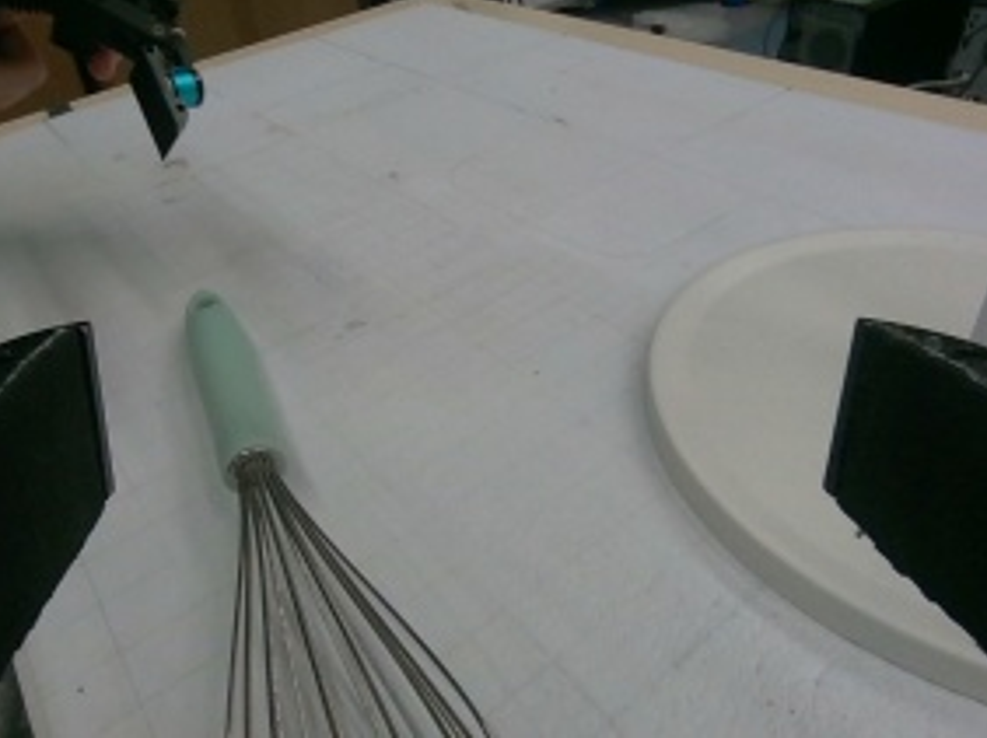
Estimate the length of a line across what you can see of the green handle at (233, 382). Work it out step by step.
Physical size ≈ 2.4 cm
Endpoints: (199, 393), (263, 374)
Size in pixels = √((263 − 199)² + (393 − 374)²) = 67 px
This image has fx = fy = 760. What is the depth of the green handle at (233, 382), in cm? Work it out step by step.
Distance from the camera = focal length × physical size ÷ size in pixels = 760 × 2.4 ÷ 67 = 27.2 cm
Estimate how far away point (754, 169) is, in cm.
39.9
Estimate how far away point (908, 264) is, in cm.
30.0
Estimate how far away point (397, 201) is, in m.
0.42
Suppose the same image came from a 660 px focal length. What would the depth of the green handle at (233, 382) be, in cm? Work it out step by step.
Distance from the camera = focal length × physical size ÷ size in pixels = 660 × 2.4 ÷ 67 = 23.6 cm
